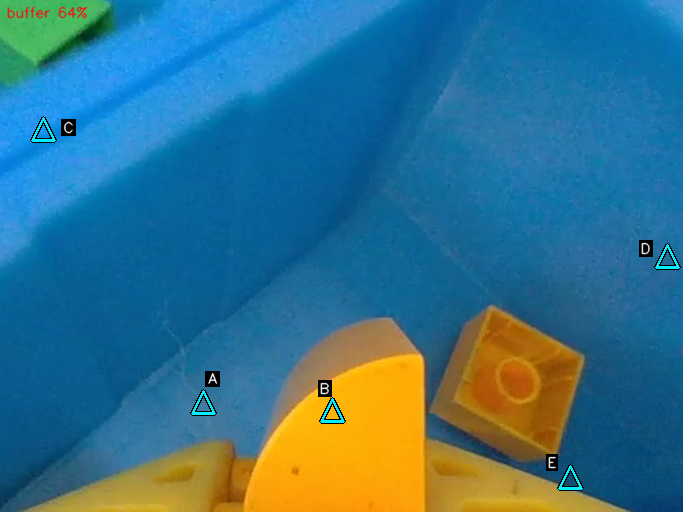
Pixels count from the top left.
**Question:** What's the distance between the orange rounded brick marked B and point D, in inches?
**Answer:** 4.6 in

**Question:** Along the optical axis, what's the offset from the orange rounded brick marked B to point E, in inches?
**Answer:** 4.9 in

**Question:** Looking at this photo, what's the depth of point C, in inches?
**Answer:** 3.2 in

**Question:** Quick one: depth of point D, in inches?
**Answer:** 6.0 in

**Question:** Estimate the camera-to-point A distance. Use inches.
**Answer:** 7.0 in

